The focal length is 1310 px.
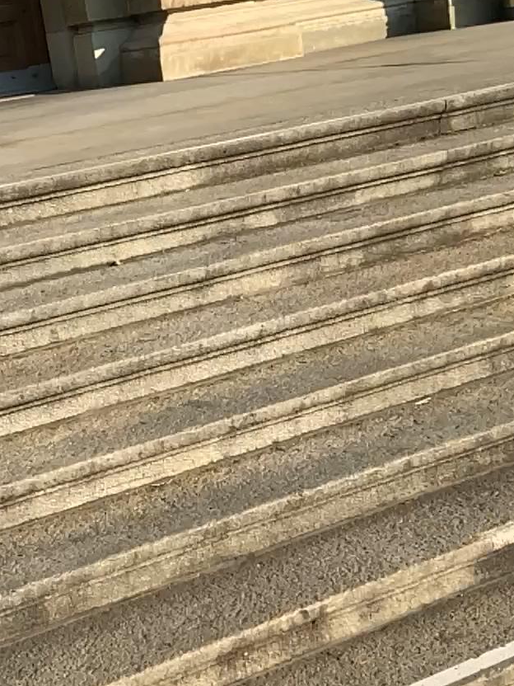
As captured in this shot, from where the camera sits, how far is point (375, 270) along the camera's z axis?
14.3 feet

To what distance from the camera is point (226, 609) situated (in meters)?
3.03

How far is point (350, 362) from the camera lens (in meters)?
3.95

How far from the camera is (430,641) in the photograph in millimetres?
3056

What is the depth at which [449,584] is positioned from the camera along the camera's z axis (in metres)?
3.19

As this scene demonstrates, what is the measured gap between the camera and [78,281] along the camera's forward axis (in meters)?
4.09

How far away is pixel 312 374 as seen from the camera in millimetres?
3873

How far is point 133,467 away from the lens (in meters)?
3.41

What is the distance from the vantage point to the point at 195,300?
408 cm
